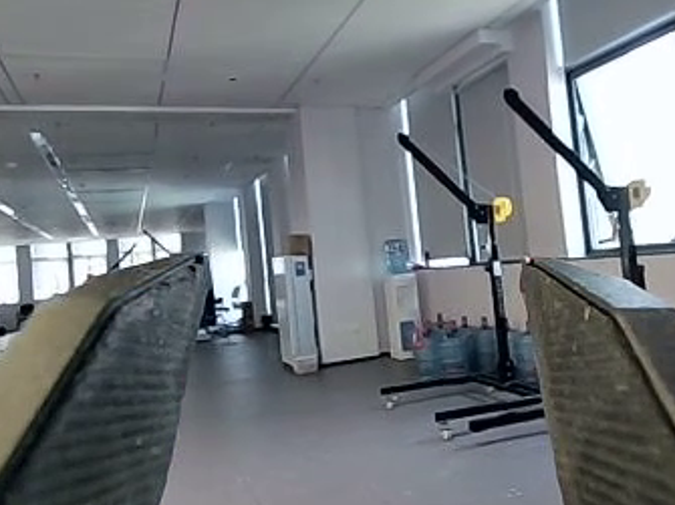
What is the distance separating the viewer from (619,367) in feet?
0.225

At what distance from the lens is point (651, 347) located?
0.218 ft

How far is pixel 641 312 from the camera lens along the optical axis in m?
0.070

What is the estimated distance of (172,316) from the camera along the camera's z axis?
0.301 ft

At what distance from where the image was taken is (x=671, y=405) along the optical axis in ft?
0.205

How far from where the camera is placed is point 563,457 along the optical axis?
92 mm
